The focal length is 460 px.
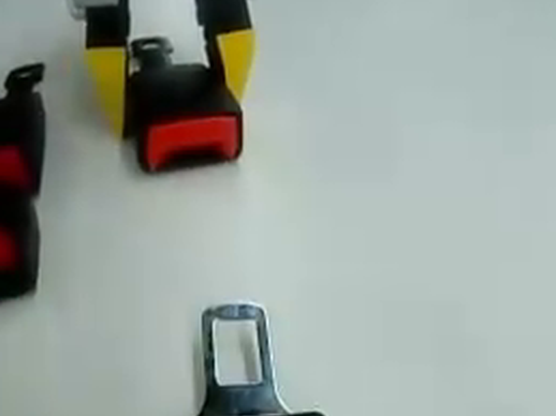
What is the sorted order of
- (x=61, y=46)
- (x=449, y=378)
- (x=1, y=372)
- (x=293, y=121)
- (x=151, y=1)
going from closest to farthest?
1. (x=1, y=372)
2. (x=449, y=378)
3. (x=293, y=121)
4. (x=61, y=46)
5. (x=151, y=1)

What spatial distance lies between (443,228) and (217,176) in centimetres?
11.7

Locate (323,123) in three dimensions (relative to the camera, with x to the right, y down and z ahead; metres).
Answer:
(0.028, -0.053, 0.281)

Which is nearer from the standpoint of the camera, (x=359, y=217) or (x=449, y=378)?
(x=449, y=378)

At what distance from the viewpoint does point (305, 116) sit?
0.934 ft

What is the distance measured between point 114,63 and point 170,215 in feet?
0.28

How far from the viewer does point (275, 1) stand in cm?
43.9

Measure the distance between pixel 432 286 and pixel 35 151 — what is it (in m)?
0.19

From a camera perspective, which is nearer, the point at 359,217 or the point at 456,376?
the point at 456,376

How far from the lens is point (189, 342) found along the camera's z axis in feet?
0.51

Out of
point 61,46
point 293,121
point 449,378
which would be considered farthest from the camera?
point 61,46

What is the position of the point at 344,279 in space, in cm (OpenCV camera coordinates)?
(2.8, 3.0, 18.8)

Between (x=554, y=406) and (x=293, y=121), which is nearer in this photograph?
(x=554, y=406)

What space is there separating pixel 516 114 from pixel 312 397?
32.1cm

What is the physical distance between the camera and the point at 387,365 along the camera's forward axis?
0.16m

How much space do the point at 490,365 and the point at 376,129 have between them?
6.55 inches

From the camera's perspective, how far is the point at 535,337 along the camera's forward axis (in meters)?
0.18

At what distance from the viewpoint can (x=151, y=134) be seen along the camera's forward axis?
0.20m

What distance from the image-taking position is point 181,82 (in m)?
0.23

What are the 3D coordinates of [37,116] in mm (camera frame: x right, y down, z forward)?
(-120, -52, 208)

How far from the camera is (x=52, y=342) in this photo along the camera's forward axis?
14.7cm

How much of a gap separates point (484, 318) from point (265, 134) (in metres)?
0.15

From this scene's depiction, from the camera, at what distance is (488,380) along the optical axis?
0.16m
